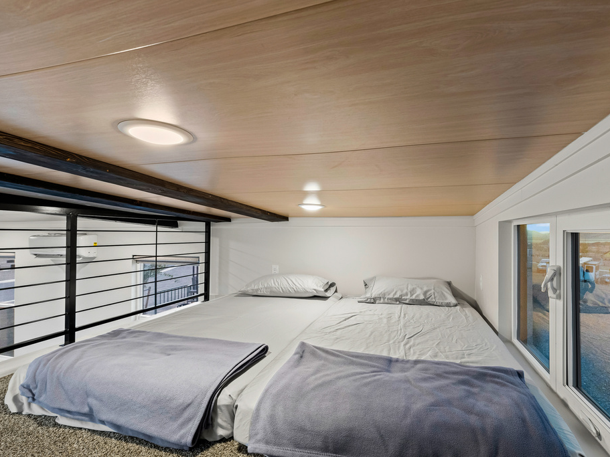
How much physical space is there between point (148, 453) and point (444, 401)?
4.29 ft

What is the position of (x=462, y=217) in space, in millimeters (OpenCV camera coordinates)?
(1842, -125, 3387)

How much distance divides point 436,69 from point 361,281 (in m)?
3.29

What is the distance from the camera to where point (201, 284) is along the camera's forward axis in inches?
168

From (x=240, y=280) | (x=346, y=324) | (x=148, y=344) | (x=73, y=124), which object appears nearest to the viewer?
(x=73, y=124)

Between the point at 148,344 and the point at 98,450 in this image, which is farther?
the point at 148,344

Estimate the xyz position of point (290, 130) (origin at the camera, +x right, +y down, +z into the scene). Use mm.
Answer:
(-42, -310, 947)

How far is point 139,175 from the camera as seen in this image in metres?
1.66

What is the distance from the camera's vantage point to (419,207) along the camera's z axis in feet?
8.86

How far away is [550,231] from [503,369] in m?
0.72

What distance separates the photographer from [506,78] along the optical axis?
61cm

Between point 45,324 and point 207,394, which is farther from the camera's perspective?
point 45,324

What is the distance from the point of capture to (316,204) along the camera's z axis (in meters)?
2.71

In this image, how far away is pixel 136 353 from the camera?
1721mm

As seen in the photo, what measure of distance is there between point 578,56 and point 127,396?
6.42ft

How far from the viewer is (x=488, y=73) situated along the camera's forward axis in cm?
59

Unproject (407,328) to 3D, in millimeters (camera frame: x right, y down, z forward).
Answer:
(781, 762, 2221)

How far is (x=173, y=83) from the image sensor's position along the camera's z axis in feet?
2.25

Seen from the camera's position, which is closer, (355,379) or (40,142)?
(40,142)

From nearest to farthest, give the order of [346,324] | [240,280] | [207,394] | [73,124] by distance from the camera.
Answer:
1. [73,124]
2. [207,394]
3. [346,324]
4. [240,280]

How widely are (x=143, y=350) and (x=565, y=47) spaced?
7.03ft

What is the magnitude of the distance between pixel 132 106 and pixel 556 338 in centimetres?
191

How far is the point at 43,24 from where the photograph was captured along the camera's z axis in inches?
20.1
